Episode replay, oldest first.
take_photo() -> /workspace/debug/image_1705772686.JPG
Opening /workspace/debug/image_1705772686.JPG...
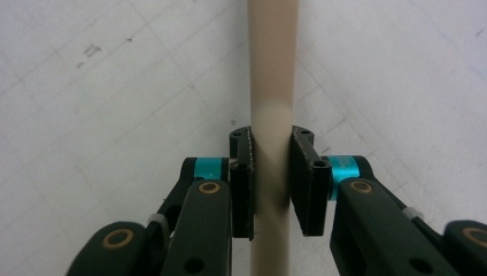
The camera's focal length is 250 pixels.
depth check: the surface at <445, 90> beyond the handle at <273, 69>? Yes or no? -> yes
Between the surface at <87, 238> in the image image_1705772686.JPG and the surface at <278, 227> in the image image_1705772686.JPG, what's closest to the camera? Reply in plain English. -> It's the surface at <278, 227> in the image image_1705772686.JPG.
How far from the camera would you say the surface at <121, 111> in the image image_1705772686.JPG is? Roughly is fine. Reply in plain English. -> Around 13 cm.
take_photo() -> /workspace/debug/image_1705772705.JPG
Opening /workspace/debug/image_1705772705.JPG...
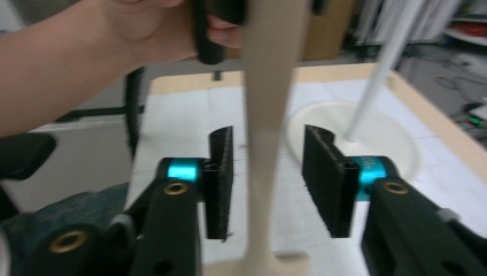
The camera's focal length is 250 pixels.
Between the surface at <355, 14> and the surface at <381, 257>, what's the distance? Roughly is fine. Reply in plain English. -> Close to 244 cm.
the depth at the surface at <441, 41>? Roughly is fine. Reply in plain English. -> The depth is 253 cm.
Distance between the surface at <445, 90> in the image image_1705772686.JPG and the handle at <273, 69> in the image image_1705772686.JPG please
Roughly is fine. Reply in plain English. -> Looks like 9 cm.
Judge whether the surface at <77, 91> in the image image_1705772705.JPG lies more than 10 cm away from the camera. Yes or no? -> yes
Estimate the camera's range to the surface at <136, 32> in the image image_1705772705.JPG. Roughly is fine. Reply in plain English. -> Around 19 cm.
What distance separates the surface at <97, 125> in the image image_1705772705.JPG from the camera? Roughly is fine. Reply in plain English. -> 136 cm or so.
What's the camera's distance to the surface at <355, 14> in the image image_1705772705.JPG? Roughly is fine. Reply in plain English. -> Roughly 207 cm from the viewpoint.
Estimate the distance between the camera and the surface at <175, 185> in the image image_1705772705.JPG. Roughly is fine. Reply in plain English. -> The camera is 7 cm from the surface at <175, 185> in the image image_1705772705.JPG.
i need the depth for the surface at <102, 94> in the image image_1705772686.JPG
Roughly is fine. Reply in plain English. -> Somewhere near 13 cm.
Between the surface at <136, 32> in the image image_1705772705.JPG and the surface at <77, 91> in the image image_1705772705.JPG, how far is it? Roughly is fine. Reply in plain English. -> Looks like 9 cm.
